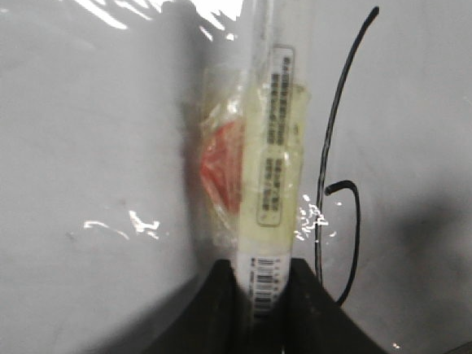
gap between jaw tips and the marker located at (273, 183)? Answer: 1.4 inches
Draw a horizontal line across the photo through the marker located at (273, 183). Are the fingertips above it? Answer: no
